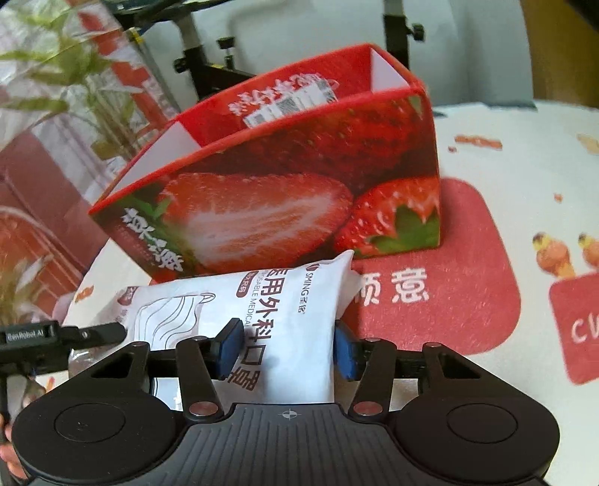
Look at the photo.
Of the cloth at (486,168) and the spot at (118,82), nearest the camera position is the cloth at (486,168).
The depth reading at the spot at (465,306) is 16.2 cm.
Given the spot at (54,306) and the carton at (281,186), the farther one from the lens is the spot at (54,306).
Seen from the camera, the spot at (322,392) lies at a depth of 12.3 cm.
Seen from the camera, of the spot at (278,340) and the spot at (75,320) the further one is the spot at (75,320).
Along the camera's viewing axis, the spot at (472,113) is 29.9 cm out.
